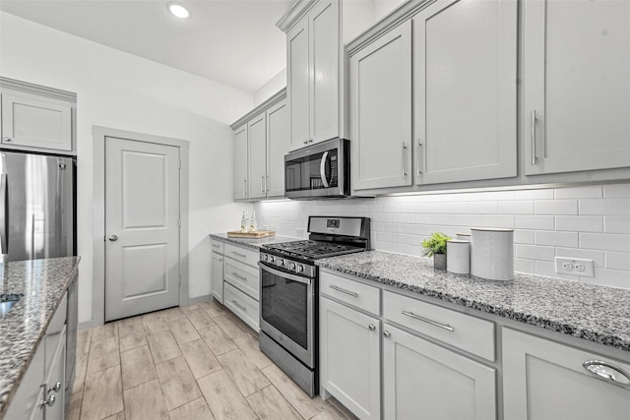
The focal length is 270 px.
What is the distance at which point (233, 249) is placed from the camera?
9.95 ft

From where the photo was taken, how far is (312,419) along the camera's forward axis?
1.62 meters

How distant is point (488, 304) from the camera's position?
99 cm

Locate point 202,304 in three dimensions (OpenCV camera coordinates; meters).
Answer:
(-1.49, 1.25, 3.56)

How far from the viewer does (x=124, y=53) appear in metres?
3.13

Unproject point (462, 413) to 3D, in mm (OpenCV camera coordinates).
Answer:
(591, 819, 1082)

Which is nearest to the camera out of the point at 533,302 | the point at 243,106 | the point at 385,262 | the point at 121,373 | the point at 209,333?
the point at 533,302

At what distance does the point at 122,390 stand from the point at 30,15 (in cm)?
347

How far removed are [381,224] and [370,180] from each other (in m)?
0.49

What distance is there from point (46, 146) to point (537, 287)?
154 inches

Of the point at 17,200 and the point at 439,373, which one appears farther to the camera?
the point at 17,200

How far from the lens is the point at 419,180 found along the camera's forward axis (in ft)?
5.13

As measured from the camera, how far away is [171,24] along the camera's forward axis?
105 inches

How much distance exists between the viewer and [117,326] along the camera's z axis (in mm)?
2932

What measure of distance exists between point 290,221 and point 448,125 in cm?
218

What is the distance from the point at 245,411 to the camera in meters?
1.69

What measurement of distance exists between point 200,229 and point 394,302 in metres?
3.05

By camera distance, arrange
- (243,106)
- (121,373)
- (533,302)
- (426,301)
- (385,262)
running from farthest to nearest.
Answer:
(243,106), (121,373), (385,262), (426,301), (533,302)

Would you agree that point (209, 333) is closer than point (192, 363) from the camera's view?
No

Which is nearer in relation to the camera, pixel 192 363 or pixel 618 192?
pixel 618 192

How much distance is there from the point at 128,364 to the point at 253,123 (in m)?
2.72

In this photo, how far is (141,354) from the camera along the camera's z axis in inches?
92.7

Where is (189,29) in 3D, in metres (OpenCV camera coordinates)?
(-1.28, -1.84, 2.74)
